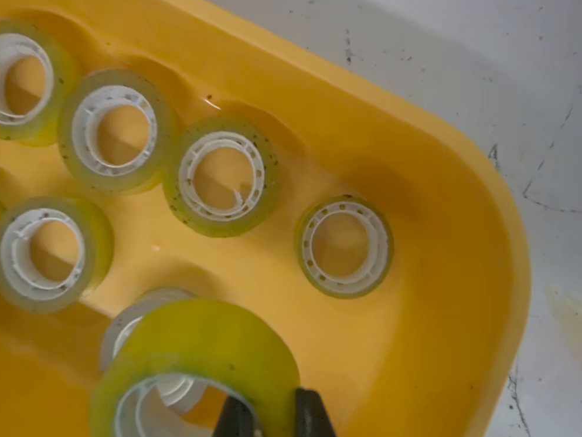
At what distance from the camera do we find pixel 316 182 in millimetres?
183

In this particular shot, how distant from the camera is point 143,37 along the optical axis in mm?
156

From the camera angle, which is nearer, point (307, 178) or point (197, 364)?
point (197, 364)

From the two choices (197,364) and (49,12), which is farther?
(49,12)

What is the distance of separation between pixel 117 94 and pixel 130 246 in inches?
2.54

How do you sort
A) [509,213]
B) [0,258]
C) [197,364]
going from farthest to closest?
[0,258], [509,213], [197,364]

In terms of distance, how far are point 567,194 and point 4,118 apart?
0.256 meters

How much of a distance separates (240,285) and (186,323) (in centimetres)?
9.1

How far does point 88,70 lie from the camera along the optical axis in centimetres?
17.4

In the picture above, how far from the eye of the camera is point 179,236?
18.2cm

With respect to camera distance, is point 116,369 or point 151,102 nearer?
point 116,369

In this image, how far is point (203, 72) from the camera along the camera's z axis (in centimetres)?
16.2

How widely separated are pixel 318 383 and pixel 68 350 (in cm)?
11.6

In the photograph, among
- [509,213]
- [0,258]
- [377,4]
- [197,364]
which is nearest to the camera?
[197,364]

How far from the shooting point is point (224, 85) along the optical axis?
16.7 cm

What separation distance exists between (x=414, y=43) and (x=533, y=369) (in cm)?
15.1

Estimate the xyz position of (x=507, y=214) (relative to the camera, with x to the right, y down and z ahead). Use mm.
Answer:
(64, -1, 122)

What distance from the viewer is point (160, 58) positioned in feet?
0.562

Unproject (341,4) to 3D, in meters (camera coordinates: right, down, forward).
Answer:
(0.024, -0.096, 0.184)

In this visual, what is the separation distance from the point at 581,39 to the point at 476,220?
0.124 metres

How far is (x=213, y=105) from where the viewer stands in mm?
179

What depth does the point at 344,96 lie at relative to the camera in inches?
4.82

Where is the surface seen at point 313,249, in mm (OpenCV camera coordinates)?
(10, 13, 183)
